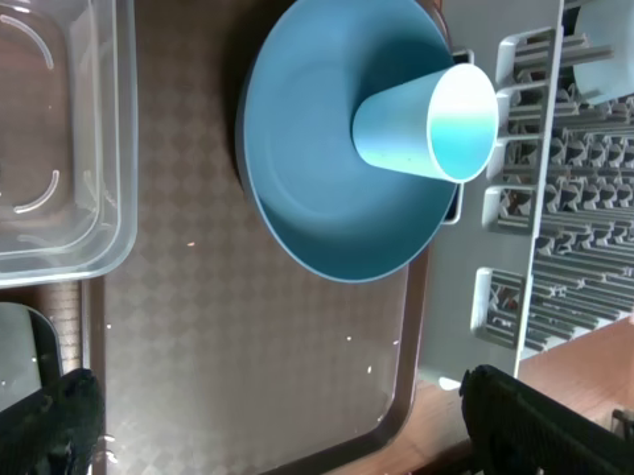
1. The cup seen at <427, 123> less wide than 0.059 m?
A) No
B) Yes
A
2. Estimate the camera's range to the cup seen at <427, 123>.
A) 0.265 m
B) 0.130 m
A
